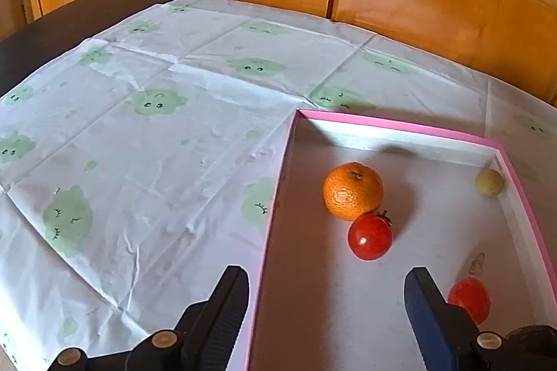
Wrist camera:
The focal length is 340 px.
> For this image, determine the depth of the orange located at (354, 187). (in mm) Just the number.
208
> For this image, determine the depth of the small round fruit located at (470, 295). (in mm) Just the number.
176
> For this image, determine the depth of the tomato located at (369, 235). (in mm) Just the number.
197
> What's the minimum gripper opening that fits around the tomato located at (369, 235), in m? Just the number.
0.027
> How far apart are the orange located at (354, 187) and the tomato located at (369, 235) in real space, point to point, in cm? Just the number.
3.1
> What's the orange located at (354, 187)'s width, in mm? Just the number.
39
